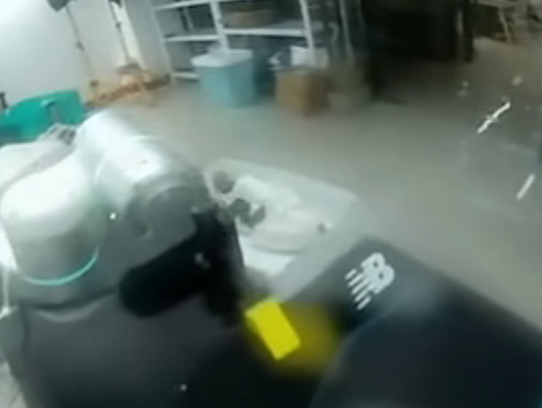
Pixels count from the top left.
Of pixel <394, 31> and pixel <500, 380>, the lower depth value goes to pixel <500, 380>.
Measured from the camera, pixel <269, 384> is 586 mm away.
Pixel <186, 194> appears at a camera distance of 371 mm.
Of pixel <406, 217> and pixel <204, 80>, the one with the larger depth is pixel <204, 80>.
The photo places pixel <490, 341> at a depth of 613 mm.
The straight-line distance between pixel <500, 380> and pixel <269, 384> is 361 mm.
